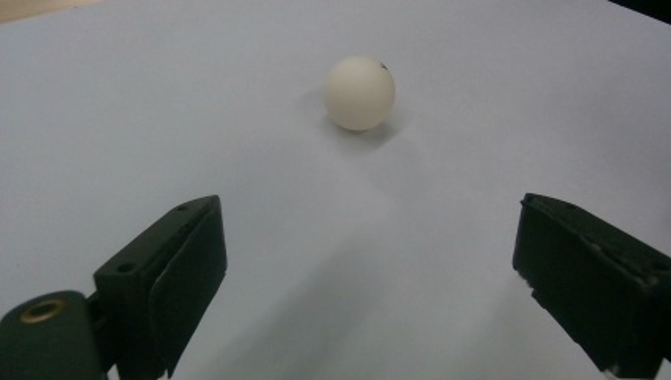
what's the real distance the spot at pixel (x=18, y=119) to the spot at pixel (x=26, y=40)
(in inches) I get 3.1 inches.
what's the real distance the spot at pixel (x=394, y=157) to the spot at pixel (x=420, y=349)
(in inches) I get 3.8 inches.
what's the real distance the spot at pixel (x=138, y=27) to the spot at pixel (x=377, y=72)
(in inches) I get 7.4 inches.
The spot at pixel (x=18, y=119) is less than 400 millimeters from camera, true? yes
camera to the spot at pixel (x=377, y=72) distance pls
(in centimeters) Depth: 17.3 centimeters.
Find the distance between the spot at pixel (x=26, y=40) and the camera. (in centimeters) 22.6 centimeters, roughly.
